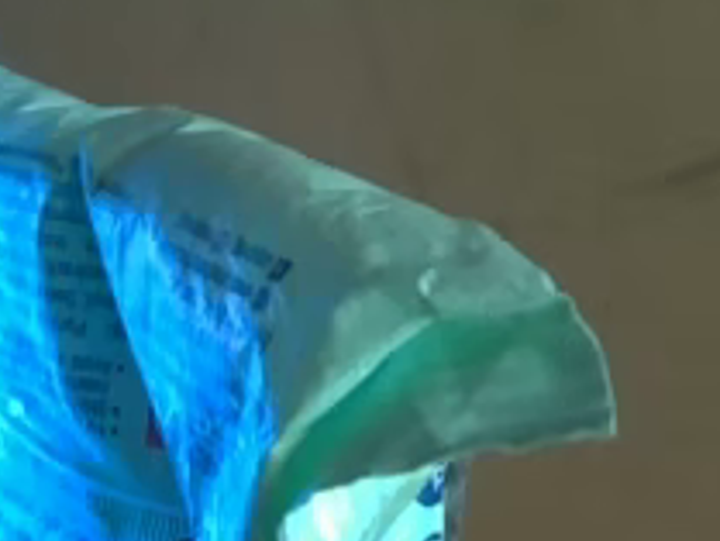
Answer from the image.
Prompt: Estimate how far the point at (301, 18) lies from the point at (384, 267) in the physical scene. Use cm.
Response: About 13.7 cm

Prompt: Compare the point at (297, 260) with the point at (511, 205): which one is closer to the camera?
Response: The point at (297, 260)

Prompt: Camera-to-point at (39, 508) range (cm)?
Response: About 11.7 cm

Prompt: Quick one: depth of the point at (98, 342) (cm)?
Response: About 10.6 cm

